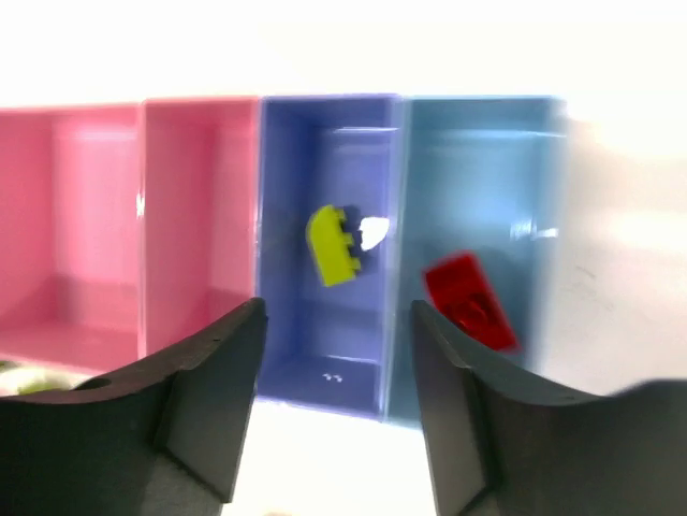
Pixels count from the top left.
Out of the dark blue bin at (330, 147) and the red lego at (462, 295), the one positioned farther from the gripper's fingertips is the dark blue bin.
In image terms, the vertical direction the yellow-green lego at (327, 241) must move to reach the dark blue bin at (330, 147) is up.
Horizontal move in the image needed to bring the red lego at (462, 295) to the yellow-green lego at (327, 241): left.
